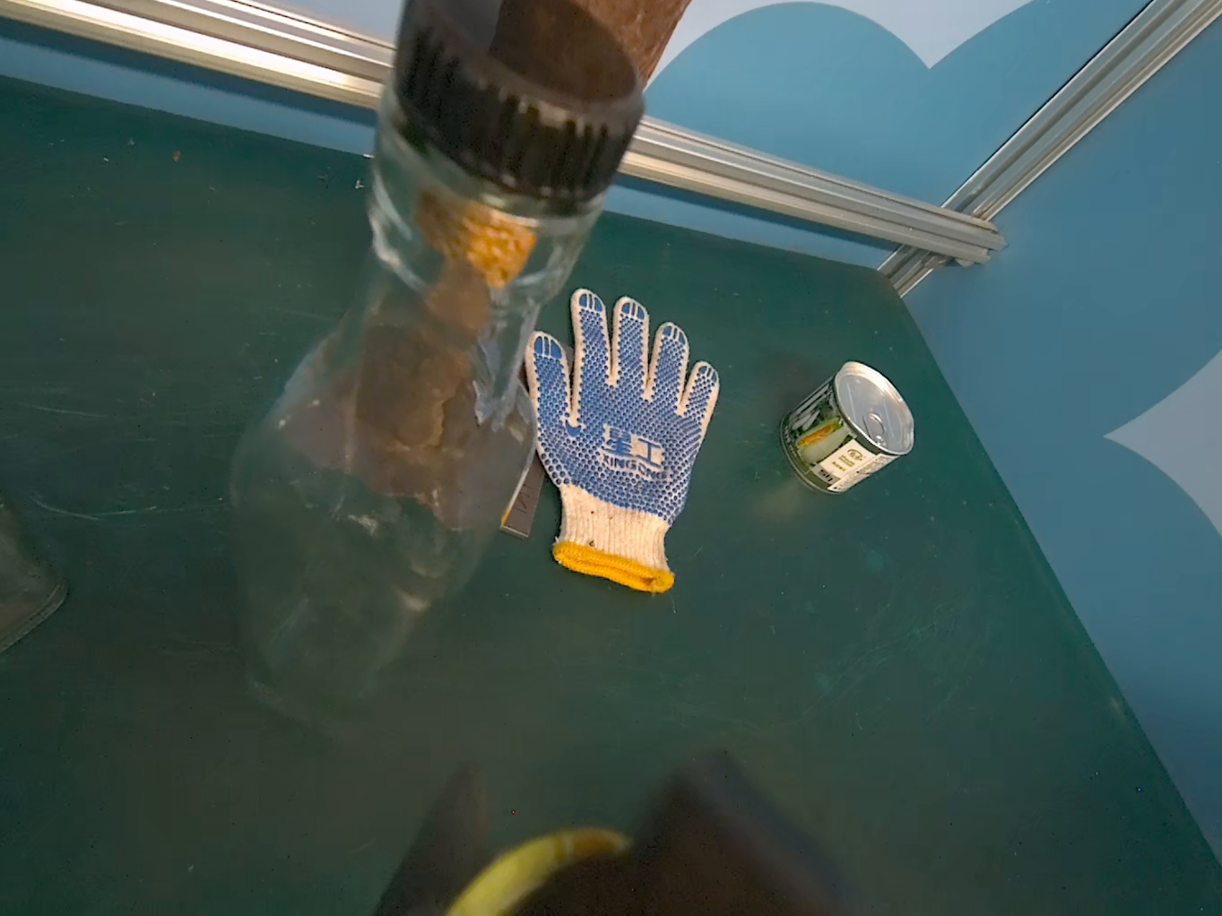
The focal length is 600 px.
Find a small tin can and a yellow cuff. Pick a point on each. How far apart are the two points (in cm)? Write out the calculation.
Small tin can: at (850, 425), depth ≈ 41.5 cm
Yellow cuff: at (576, 555), depth ≈ 32.9 cm
Offset across the image ≈ 19.9 cm
Depth offset = 41.5 − 32.9 = 8.6 cm
Distance = √(offset across the image² + depth offset²) = √(19.9² + 8.6²) = 21.7 cm
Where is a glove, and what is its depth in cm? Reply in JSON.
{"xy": [623, 420], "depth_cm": 38.9}
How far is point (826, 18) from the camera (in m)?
0.439
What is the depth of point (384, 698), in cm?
26.7
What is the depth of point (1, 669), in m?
0.219
